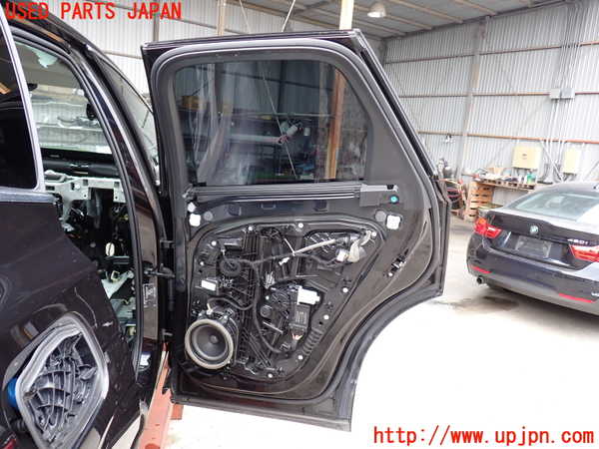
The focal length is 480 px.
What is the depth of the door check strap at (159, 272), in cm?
164.5
